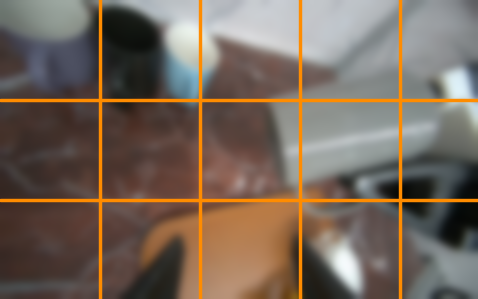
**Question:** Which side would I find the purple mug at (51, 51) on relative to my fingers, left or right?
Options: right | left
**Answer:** left

